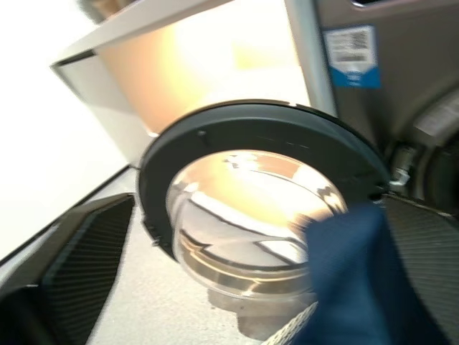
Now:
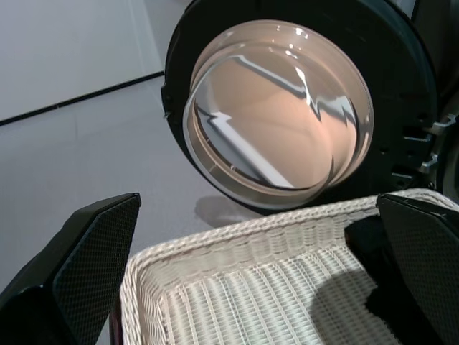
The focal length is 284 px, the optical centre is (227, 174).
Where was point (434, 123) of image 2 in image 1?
[390, 183]
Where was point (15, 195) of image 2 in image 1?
out of view
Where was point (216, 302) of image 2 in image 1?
out of view
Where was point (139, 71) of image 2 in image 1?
[107, 173]
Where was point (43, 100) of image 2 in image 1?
[20, 234]
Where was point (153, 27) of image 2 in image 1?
[107, 131]
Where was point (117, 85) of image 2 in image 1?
[90, 192]
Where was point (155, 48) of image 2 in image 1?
[115, 147]
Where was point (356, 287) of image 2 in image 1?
out of view
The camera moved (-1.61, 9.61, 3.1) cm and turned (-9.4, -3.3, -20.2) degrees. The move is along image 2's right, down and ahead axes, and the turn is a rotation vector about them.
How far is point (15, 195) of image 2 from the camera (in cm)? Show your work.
Match in image 1: out of view, so can't triangulate
Depth ~ 103.6 cm
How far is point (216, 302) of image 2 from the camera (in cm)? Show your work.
Match in image 1: out of view, so can't triangulate
Depth ~ 32.6 cm
